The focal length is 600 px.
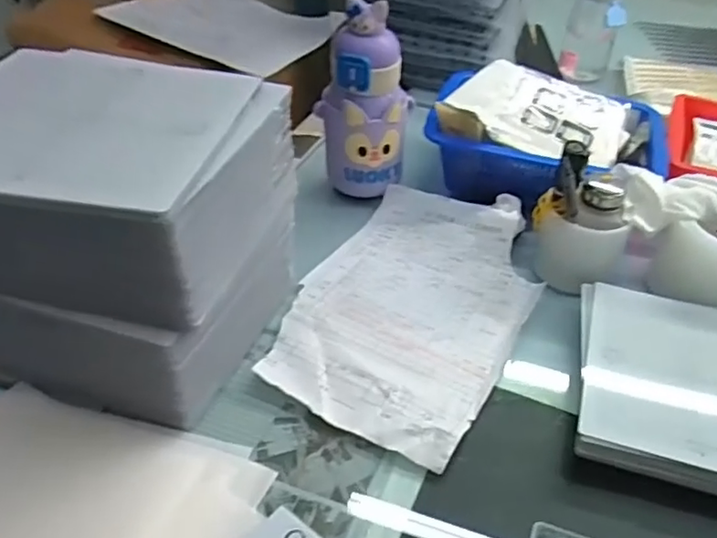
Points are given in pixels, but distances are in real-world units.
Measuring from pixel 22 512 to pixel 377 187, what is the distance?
431mm

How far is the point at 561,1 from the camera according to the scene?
1.157 meters

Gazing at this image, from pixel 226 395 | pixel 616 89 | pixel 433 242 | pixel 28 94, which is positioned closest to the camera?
pixel 28 94

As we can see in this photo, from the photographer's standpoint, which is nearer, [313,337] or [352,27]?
[313,337]

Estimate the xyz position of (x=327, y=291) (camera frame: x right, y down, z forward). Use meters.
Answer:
(-0.027, 0.022, 0.576)

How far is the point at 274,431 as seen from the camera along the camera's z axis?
464 millimetres

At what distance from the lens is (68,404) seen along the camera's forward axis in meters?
0.490

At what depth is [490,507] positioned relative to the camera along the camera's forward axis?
0.408 metres

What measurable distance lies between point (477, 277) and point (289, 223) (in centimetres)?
18.8

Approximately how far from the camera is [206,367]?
0.452 meters

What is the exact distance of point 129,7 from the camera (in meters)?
0.964

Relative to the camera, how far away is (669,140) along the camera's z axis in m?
0.668

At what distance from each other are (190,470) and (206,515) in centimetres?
3.8

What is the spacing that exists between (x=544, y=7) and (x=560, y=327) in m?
0.875

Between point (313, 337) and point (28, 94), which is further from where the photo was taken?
point (313, 337)

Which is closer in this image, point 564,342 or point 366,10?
point 564,342

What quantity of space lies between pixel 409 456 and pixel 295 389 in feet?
0.352

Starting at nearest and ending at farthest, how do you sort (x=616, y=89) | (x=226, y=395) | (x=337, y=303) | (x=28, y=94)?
(x=28, y=94)
(x=226, y=395)
(x=337, y=303)
(x=616, y=89)

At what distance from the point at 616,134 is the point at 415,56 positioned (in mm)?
350

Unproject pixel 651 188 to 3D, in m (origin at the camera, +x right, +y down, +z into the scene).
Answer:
(0.284, -0.078, 0.555)

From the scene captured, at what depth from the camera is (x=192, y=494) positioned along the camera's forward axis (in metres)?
0.418

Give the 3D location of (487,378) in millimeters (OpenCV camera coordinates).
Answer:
(109, 93, 493)

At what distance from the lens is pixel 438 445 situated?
0.438m
